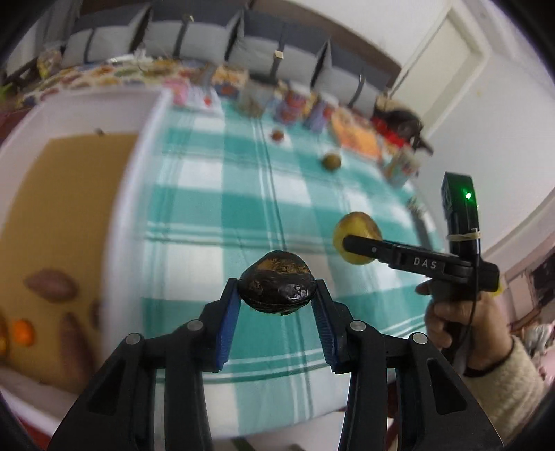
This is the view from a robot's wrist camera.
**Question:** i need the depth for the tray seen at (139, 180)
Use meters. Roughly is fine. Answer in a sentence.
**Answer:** The depth is 0.18 metres.

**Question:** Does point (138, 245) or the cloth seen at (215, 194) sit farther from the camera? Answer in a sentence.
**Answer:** I'd go with the cloth seen at (215, 194).

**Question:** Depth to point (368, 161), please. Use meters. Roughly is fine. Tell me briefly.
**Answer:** Looks like 0.64 metres.

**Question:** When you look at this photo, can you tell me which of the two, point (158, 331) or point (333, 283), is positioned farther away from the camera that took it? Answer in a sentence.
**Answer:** That's point (333, 283).

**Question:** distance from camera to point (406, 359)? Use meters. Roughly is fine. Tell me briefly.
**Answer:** Approximately 0.06 metres.

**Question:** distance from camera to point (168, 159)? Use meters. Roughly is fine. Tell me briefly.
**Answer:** Maybe 0.33 metres.

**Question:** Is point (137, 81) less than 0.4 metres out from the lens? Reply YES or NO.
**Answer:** NO

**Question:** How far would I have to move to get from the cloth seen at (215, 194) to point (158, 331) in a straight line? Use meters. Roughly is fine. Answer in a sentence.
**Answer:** It's about 0.22 metres.

